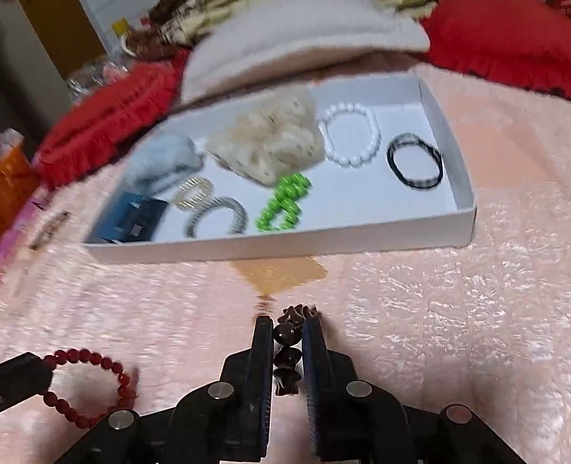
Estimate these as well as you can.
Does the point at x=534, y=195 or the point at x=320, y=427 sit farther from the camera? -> the point at x=534, y=195
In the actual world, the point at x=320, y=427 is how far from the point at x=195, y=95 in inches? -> about 19.9 in
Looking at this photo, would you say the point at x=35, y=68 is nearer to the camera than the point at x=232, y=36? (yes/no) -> no
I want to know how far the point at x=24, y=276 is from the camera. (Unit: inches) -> about 13.6 in
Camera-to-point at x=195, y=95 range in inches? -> about 18.5 in
